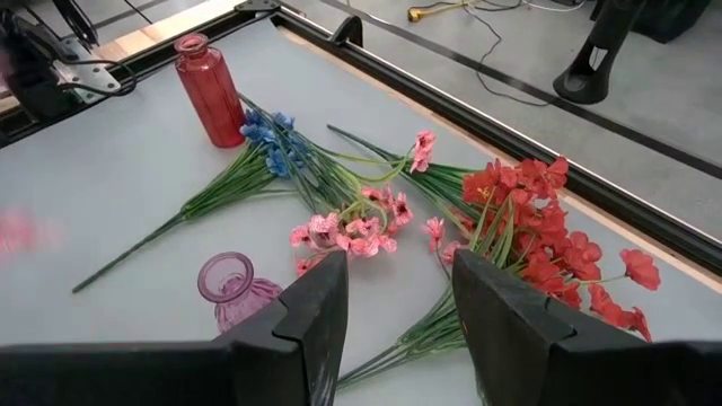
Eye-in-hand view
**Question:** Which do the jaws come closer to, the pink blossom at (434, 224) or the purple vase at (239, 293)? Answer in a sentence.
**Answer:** Weighing the pink blossom at (434, 224) against the purple vase at (239, 293), the one closer to the hand is the purple vase.

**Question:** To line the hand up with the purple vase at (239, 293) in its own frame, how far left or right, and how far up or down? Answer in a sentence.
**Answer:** The alignment correction needed for the purple vase at (239, 293) in the gripper's frame is 0.098 m left and 0.089 m down.

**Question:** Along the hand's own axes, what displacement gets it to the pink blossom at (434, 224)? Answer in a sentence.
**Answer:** In the gripper's frame, the offset from the fingertips to the pink blossom at (434, 224) is 0.057 m right, 0.091 m down and 0.241 m forward.

